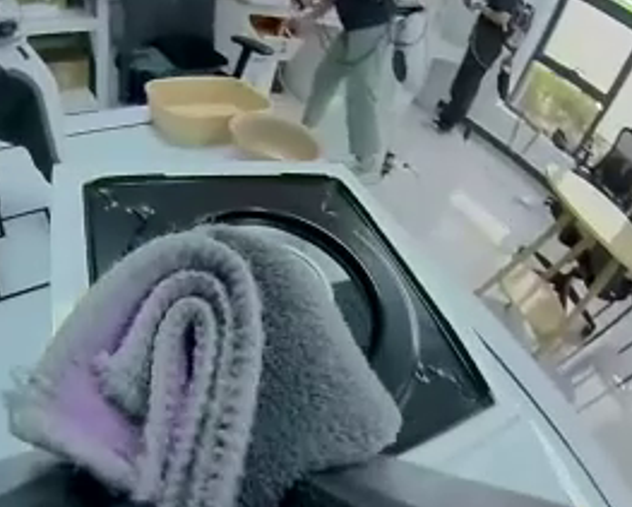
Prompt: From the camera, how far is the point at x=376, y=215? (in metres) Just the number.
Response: 0.32

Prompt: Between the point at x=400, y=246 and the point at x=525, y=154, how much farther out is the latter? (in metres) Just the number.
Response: 3.57

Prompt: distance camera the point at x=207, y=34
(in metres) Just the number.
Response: 1.52

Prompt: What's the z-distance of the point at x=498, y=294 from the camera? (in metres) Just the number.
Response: 2.07

